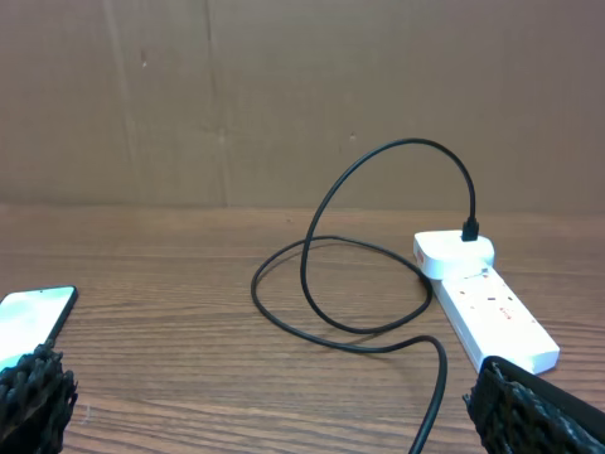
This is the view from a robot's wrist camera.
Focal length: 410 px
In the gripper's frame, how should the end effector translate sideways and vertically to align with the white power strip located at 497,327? Right by 179 mm, down by 145 mm.
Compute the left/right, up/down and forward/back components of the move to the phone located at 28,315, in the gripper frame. Left by 250 mm, down by 178 mm, forward by 255 mm.
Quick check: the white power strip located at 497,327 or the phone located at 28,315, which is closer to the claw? The white power strip.
